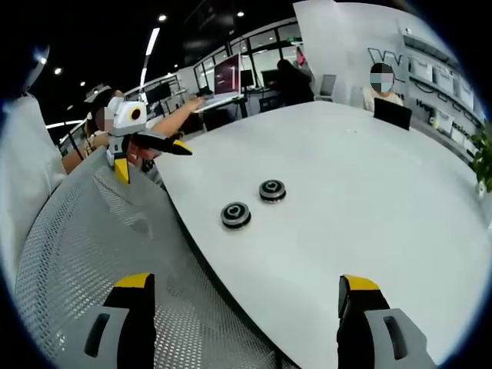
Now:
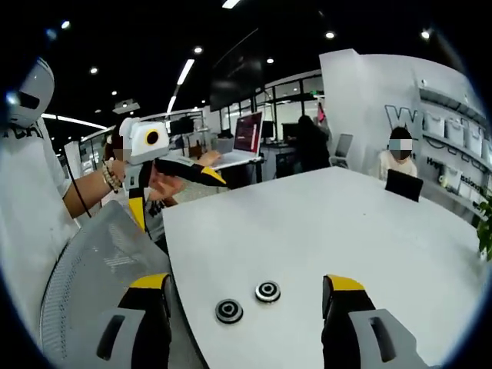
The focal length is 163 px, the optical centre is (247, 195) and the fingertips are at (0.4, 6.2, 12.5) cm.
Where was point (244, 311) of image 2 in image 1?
[250, 212]
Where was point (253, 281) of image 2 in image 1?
[255, 186]
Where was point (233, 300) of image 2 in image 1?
[238, 202]
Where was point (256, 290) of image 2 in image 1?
[260, 189]
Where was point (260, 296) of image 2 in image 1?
[264, 194]
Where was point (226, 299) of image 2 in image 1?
[230, 203]
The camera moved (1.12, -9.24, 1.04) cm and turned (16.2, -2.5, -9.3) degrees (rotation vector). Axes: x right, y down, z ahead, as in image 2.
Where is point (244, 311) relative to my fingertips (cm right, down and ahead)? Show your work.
In image 1: (250, 212)
Lens distortion: too large to triangulate
Estimated depth: about 21.9 cm
Right of the camera: about -0.6 cm
Down from the camera: about 19.0 cm
Offset = (right, down, depth) - fingertips = (-0.6, 19.0, 21.9) - (0.4, 6.2, 12.5) = (-1.0, 12.8, 9.4) cm
Between the fingers? no
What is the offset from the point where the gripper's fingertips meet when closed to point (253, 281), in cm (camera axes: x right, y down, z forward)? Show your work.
In image 1: (255, 186)
Lens distortion: too large to triangulate
Estimated depth: about 27.9 cm
Right of the camera: about 1.1 cm
Down from the camera: about 16.4 cm
Offset = (right, down, depth) - fingertips = (1.1, 16.4, 27.9) - (0.4, 6.2, 12.5) = (0.7, 10.2, 15.4) cm
Between the fingers? no
